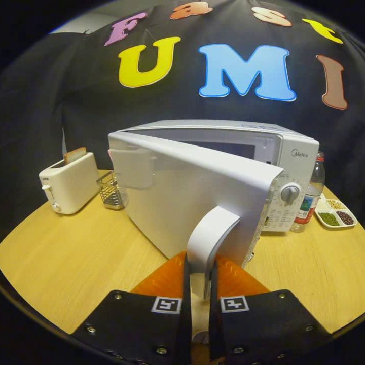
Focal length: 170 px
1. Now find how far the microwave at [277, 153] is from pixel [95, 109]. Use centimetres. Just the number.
85.1
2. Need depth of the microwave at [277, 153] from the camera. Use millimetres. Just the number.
236
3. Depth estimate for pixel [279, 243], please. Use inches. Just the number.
11.5
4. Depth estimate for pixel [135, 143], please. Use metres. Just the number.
0.210
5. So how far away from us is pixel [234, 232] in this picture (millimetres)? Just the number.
120
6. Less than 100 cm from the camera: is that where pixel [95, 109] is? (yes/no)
yes
